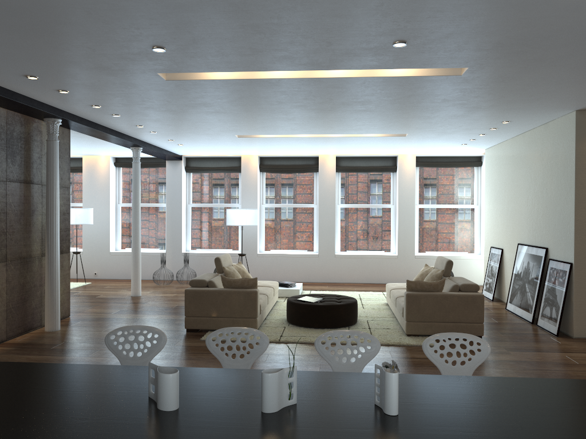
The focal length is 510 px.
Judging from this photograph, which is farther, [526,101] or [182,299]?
[182,299]

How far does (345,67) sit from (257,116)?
264 centimetres

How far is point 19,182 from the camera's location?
6.61 m

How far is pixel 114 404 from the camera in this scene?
2325mm

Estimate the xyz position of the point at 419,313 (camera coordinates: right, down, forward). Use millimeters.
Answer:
(1652, 1227, 6613)

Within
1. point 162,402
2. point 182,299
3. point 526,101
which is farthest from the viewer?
point 182,299

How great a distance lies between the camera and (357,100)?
20.1 feet

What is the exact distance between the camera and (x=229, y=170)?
1232 cm

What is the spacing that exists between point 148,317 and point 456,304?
4.56 m

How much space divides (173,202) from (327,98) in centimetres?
706

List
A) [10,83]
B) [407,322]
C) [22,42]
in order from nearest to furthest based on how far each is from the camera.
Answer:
[22,42], [10,83], [407,322]

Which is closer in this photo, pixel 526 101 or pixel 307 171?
pixel 526 101

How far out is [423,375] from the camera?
277cm

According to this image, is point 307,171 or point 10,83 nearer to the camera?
point 10,83

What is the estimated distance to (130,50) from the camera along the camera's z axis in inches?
169

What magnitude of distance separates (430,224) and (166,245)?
6.33 metres

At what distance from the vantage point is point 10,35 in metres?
3.95

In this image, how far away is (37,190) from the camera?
699 cm

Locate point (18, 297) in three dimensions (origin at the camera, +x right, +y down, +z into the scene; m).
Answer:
(-3.56, 1.01, 6.58)

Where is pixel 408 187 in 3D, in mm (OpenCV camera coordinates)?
(2684, -736, 11753)

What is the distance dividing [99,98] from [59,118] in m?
1.09

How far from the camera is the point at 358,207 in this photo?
479 inches

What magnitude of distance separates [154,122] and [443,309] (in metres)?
4.97
